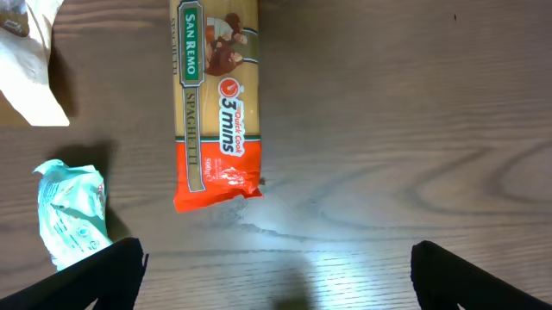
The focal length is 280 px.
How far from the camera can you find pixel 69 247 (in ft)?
0.88

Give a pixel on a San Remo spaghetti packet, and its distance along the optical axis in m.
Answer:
[216, 102], 0.266 m

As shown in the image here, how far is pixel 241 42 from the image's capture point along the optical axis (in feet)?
0.87

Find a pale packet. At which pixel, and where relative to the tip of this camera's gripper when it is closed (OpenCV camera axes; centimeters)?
[25,59], offset (-23.1, -12.2, 16.0)

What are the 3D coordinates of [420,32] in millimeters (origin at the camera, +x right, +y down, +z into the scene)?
(152, -131, 296)

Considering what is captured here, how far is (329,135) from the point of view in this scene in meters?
0.30

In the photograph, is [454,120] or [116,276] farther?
[454,120]

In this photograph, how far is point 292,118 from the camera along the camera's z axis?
302 mm

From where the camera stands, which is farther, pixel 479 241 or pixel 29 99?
pixel 479 241

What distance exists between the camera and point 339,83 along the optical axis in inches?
11.79

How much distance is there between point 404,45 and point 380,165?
5.17 inches

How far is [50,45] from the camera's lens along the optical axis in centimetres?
28.3

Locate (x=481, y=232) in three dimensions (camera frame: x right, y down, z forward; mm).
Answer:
(231, 87, 315)

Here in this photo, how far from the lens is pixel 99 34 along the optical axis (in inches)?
11.47

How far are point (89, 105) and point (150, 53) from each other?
3.42 inches

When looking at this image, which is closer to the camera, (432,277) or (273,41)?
(432,277)

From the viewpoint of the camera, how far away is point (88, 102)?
0.977 ft

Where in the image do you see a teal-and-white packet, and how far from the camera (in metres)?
(74,214), 0.265 metres

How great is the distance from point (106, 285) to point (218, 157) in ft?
0.64

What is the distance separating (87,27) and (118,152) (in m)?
0.14
